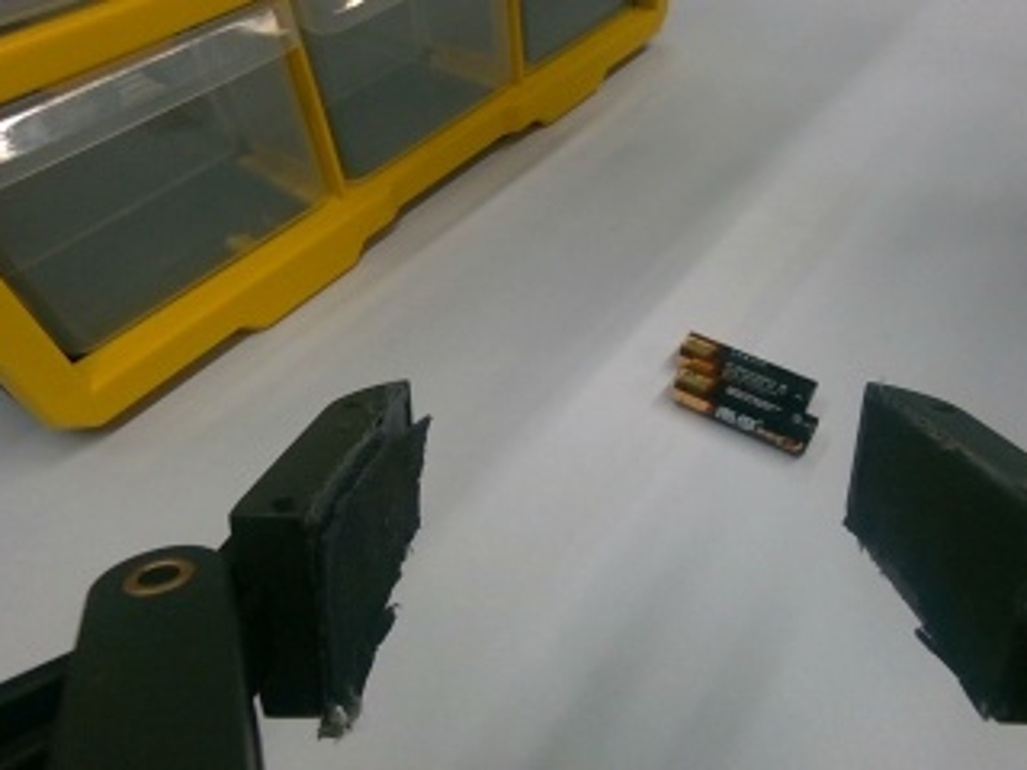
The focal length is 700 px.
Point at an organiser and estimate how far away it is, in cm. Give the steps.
Pixel: (123, 181)
Endpoints: (92, 74), (179, 291)
Span in the image = √((179 - 92)² + (291 - 74)²) = 234 px
True span ≈ 7.8 cm
Distance from the camera = focal length · true span / span in the image = 700 · 7.8 / 234 = 23.3 cm
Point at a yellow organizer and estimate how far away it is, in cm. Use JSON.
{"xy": [194, 62], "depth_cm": 21.4}
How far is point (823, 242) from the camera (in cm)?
31.1
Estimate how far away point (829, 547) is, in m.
0.216
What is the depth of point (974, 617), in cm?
7.7
